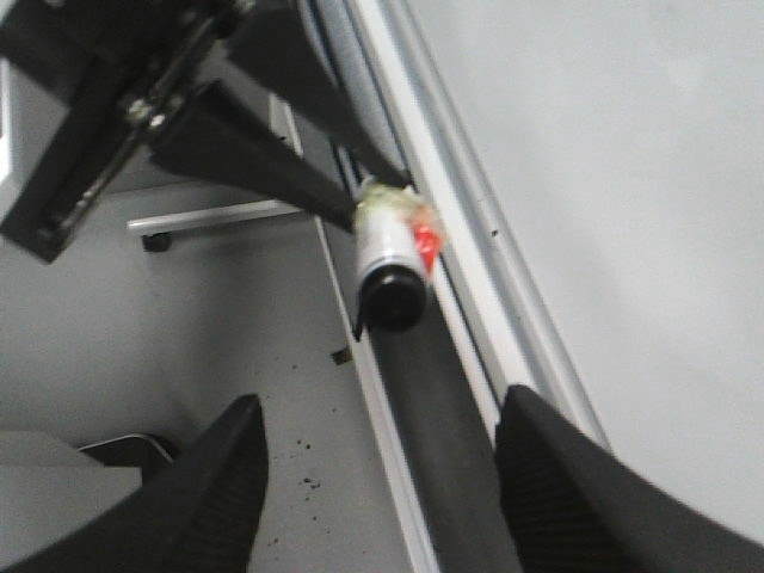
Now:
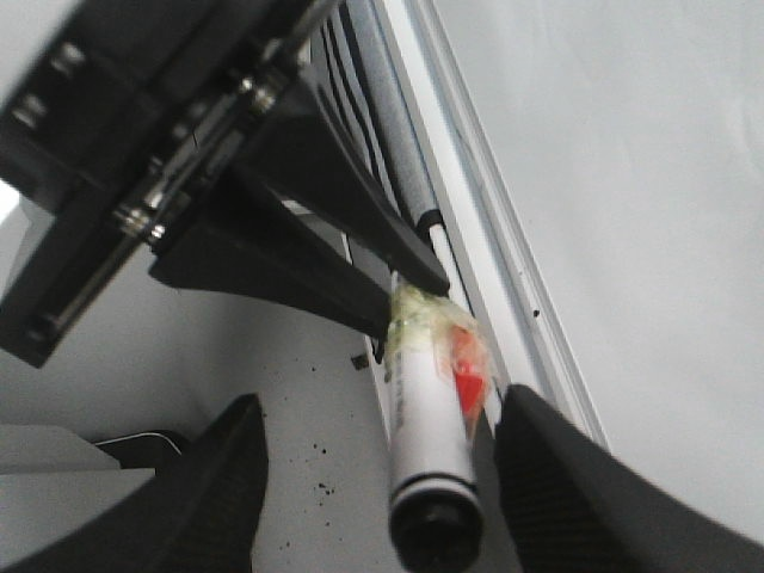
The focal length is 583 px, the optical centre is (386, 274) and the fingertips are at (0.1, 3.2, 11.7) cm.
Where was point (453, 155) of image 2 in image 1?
[407, 86]
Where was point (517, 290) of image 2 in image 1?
[477, 217]
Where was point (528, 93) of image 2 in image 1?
[475, 24]
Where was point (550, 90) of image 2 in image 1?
[495, 17]
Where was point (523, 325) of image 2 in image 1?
[483, 245]
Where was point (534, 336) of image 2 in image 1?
[493, 254]
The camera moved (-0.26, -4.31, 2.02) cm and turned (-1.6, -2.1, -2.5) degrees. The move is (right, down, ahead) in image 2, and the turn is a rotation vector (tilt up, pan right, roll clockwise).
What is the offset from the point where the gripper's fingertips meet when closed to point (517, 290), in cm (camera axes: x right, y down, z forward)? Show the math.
In image 1: (477, 217)
Lens distortion: small
Without the rotation = (477, 217) rotated by (1.6, 2.1, 2.5) degrees = (502, 205)
Parallax in y = 205 - 290 = -85 px
Pixels from centre = 205 - 274 = -69 px
Depth = (focal length * move down - pixels from centre * move ahead) / parallax = (583 * (-4.31) - (-69) * 2.02) / (-85) = (-2512.73 - (-139.38)) / (-85) = -2373.35 / (-85) = 27.9 cm
Right of the camera = (x - centre x) * depth / focal length = (517 - 386) * 27.9 / 583 = 6.3 cm
Down from the camera = (y - centre y) * depth / focal length = (290 - 274) * 27.9 / 583 = 0.8 cm
Offset = (right, down, depth) - fingertips = (6.3, 0.8, 27.9) - (0.1, 3.2, 11.7) = (6.2, -2.4, 16.2) cm
Between the fingers? no
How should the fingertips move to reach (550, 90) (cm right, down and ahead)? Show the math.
In image 1: (495, 17)
Lens distortion: small
Without the rotation = (495, 17) rotated by (1.6, 2.1, 2.5) degrees = (531, 1)
Parallax in y = 1 - 90 = -89 px
Pixels from centre = 1 - 274 = -273 px
Depth = (focal length * move down - pixels from centre * move ahead) / parallax = (583 * (-4.31) - (-273) * 2.02) / (-89) = (-2512.73 - (-551.46)) / (-89) = -1961.27 / (-89) = 22.0 cm
Right of the camera = (x - centre x) * depth / focal length = (550 - 386) * 22.0 / 583 = 6.2 cm
Down from the camera = (y - centre y) * depth / focal length = (90 - 274) * 22.0 / 583 = -6.9 cm
Offset = (right, down, depth) - fingertips = (6.2, -6.9, 22.0) - (0.1, 3.2, 11.7) = (6.1, -10.1, 10.3) cm
Between the fingers? no
